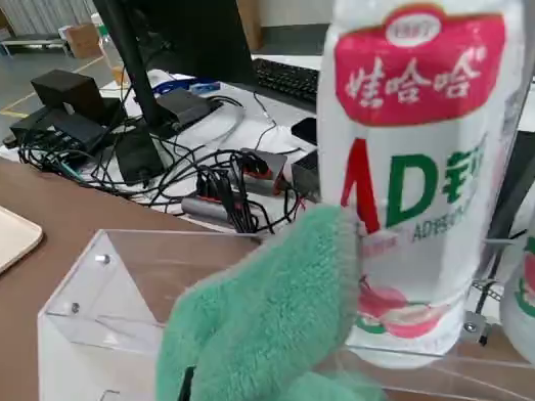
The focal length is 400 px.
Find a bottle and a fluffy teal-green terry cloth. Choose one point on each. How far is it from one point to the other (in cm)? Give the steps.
Bottle: pixel (419, 82), depth ≈ 10.4 cm
Fluffy teal-green terry cloth: pixel (253, 327), depth ≈ 11.5 cm
Offset in the image plane ≈ 8.0 cm
Depth offset = 11.5 - 10.4 = 1.1 cm
Straight-line distance = √(offset in the image plane² + depth offset²) = √(8.0² + 1.1²) = 8.1 cm
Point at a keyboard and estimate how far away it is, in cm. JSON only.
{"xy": [297, 82], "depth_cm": 92.2}
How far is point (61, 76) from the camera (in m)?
1.016
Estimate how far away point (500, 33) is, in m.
0.099
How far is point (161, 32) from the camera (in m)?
0.829
